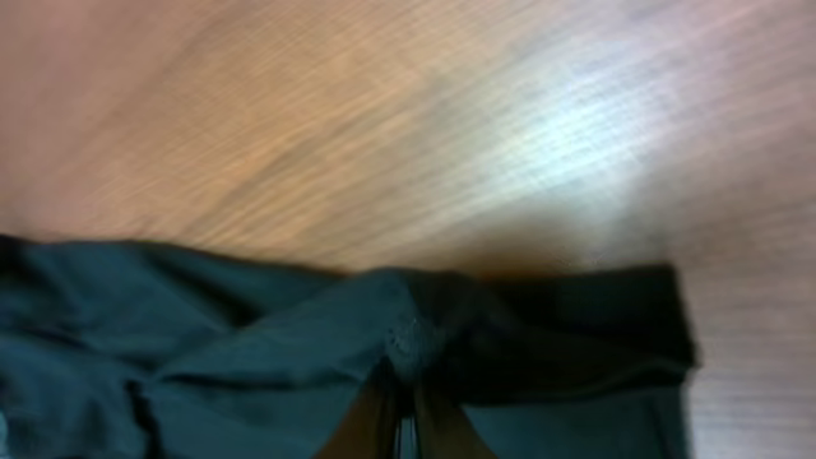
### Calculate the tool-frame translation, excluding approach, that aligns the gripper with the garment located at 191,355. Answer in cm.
left 15.3 and down 13.4

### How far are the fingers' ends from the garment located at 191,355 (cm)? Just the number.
25.7

